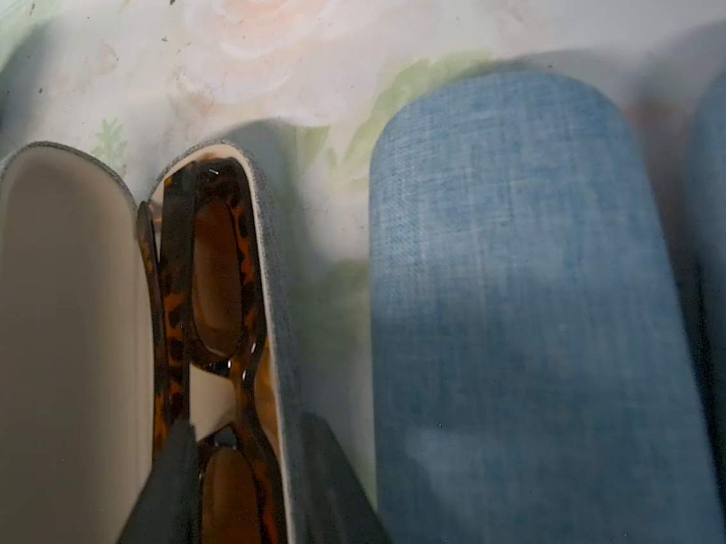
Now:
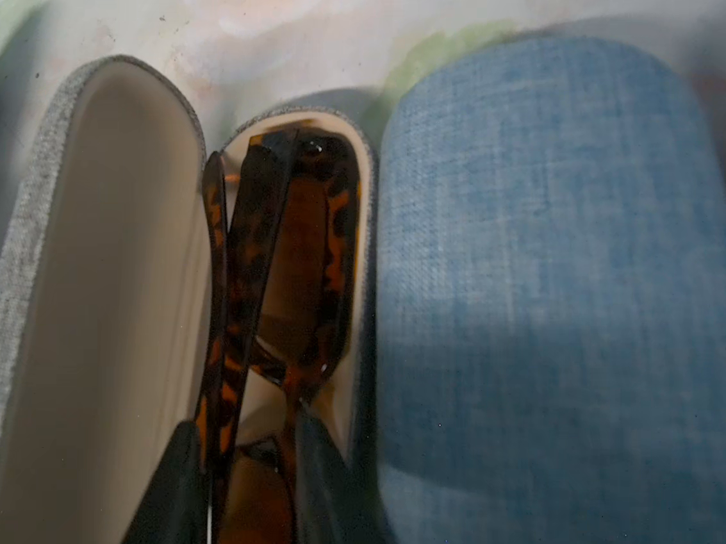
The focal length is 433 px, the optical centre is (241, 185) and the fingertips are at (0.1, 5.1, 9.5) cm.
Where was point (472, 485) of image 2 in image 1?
[456, 459]
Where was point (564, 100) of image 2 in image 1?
[523, 128]
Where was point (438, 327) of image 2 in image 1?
[424, 325]
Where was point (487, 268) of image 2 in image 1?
[463, 273]
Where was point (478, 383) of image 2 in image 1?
[459, 371]
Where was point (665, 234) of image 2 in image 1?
[607, 240]
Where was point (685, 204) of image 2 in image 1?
[623, 215]
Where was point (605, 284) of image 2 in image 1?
[560, 283]
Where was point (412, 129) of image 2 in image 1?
[396, 152]
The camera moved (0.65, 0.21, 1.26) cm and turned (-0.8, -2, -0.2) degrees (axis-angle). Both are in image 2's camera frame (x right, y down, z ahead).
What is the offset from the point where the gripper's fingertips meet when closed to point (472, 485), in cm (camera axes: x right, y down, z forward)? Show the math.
Same point in image 1: (456, 459)
Lens distortion: small
Corrected for the turn = (456, 459) rotated by (0.8, 2, 0.2) degrees = (472, 456)
Disparity in y = 456 - 485 = -29 px
Pixels from centre = 456 - 185 = 271 px
Depth = (focal length · move down - pixels from centre · move ahead) / disparity = (433 · 0.21 - 271 · 1.26) / (-29) = (90.93 - 341.46) / (-29) = -250.53 / (-29) = 8.6 cm
Right of the camera ≈ 4.6 cm
Down from the camera ≈ 5.6 cm
Offset = (right, down, depth) - fingertips = (4.6, 5.6, 8.6) - (0.1, 5.1, 9.5) = (4.5, 0.5, -0.9) cm
Is that point where the fingertips would close? maybe
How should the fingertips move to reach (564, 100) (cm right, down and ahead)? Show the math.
Same point in image 1: (523, 128)
Lens distortion: small
Corrected for the turn = (523, 128) rotated by (0.8, 2, 0.2) degrees = (546, 121)
Disparity in y = 121 - 100 = 21 px
Pixels from centre = 121 - 185 = -64 px
Depth = (focal length · move down - pixels from centre · move ahead) / disparity = (433 · 0.21 - (-64) · 1.26) / 21 = (90.93 - (-80.64)) / 21 = 171.57 / 21 = 8.2 cm
Right of the camera = (x - centre x) · depth / focal length = (564 - 241) · 8.2 / 433 = 6.1 cm
Down from the camera = (y - centre y) · depth / focal length = (100 - 185) · 8.2 / 433 = -1.6 cm
Offset = (right, down, depth) - fingertips = (6.1, -1.6, 8.2) - (0.1, 5.1, 9.5) = (6.0, -6.7, -1.3) cm
Is that point where the fingertips would close? no
